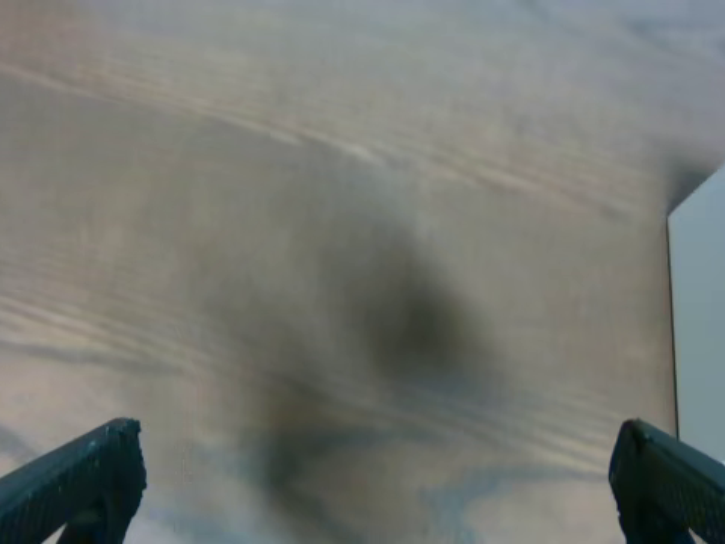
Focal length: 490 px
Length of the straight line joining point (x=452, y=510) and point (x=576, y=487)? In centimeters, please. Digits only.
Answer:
7.0
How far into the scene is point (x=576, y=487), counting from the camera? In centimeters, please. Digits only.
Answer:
25.9
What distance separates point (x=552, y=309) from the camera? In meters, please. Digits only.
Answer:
0.310
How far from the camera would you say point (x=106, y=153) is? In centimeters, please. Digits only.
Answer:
33.9
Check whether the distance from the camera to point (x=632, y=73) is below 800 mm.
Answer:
yes
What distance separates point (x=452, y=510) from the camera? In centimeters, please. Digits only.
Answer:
24.9
